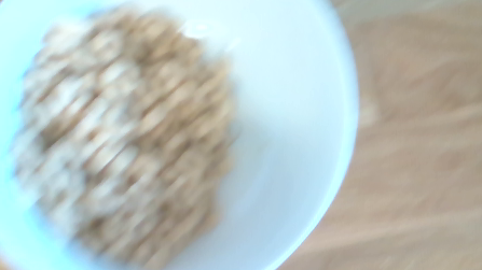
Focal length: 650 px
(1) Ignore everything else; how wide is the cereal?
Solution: 0.090 meters
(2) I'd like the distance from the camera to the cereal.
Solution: 0.268 meters
